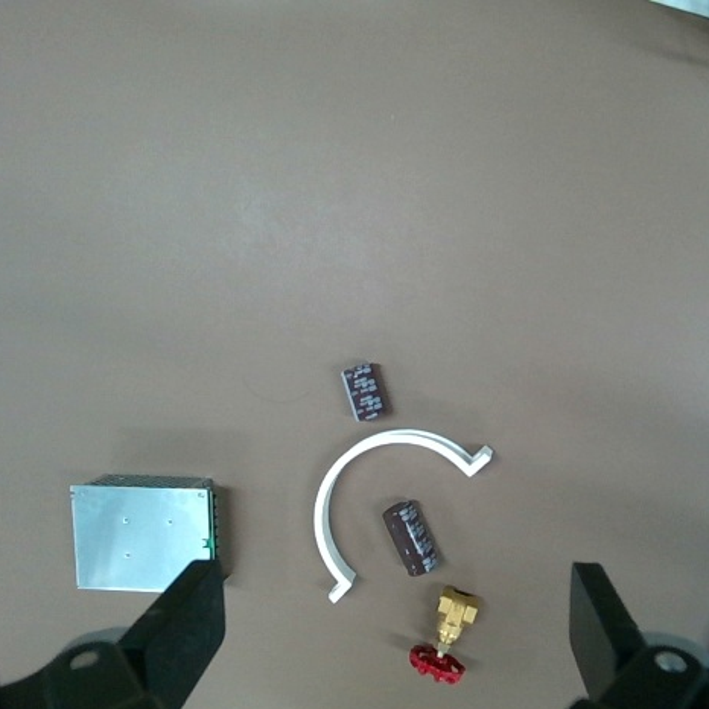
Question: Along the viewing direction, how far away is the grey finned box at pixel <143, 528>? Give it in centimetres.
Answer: approximately 52.9 centimetres

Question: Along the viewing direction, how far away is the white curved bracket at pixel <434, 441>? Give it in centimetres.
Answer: approximately 51.6 centimetres

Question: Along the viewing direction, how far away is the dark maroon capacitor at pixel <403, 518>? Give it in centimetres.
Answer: approximately 52.0 centimetres

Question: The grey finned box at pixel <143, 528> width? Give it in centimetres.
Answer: approximately 13.2 centimetres

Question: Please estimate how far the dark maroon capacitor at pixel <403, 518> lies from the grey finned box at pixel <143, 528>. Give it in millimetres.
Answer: approximately 236 millimetres

